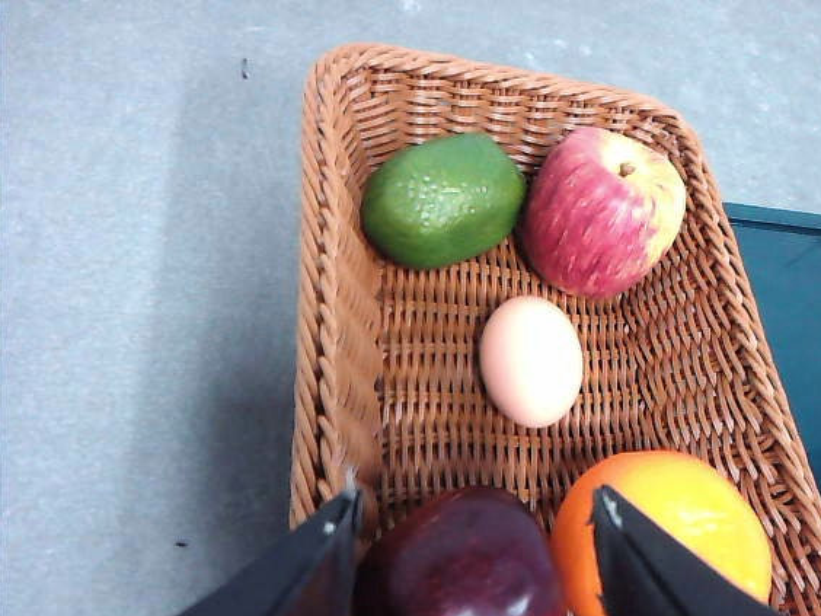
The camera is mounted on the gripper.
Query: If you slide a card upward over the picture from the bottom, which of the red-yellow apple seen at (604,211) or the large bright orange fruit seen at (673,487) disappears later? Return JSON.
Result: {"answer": "the red-yellow apple"}
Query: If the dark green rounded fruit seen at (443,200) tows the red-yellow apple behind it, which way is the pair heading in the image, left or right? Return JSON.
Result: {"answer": "left"}
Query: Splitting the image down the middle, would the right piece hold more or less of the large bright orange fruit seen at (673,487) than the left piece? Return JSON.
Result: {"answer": "more"}
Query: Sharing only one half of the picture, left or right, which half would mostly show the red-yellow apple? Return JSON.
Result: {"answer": "right"}
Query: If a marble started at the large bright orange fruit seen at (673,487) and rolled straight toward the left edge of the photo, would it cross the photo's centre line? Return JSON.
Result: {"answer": "yes"}
